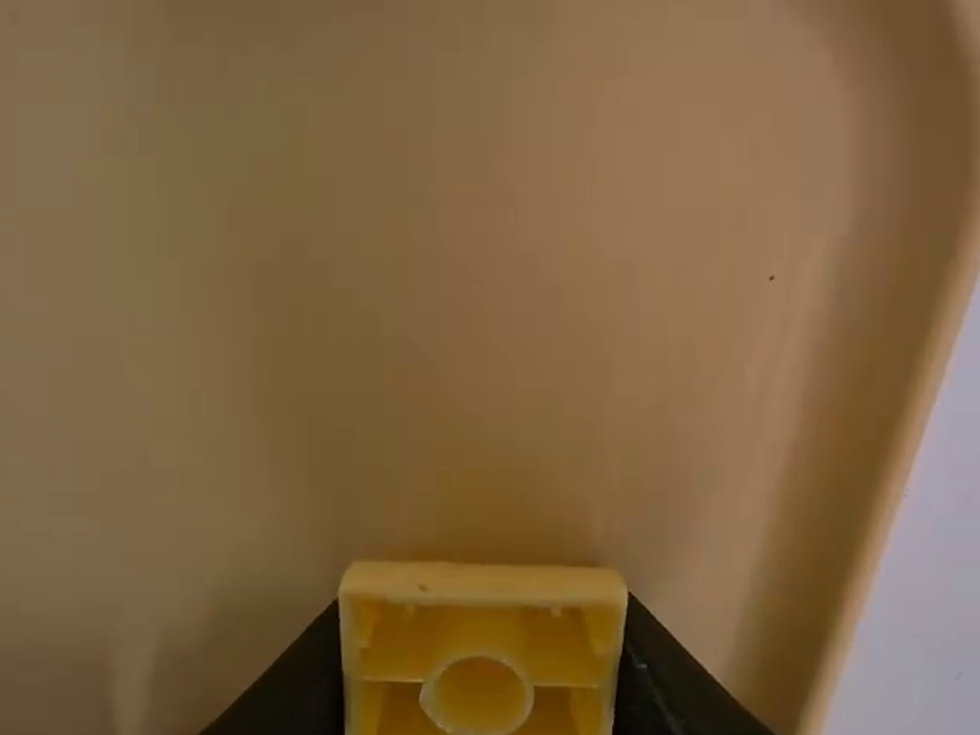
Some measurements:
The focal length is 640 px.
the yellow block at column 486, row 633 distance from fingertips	1.9 centimeters.
